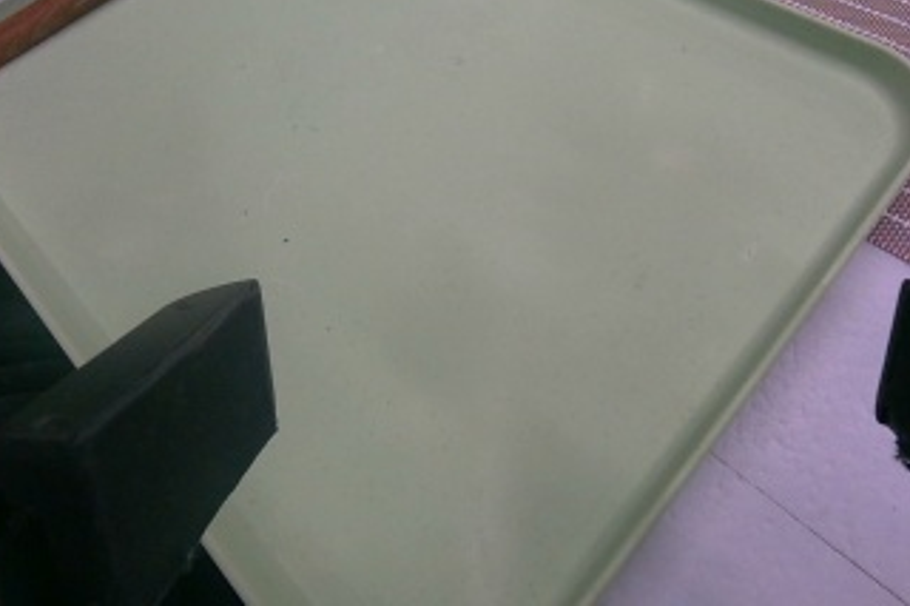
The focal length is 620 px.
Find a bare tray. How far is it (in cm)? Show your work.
Location: (513, 209)
Edge pixels: (7, 264), (840, 264)
Span in pixels = 840 - 7 = 833 px
True span ≈ 28.5 cm
Depth = focal length × true span / span in pixels = 620 × 28.5 / 833 = 21.2 cm
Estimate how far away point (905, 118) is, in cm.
21.5
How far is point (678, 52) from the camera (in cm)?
24.7
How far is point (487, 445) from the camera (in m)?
0.18
